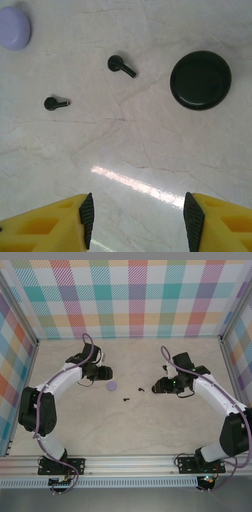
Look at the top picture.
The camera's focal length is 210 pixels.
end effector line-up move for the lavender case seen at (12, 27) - 14.7 cm left; 7.1 cm up
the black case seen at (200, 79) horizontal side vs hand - right
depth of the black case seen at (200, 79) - 16.6 cm
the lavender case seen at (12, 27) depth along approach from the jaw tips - 19.9 cm
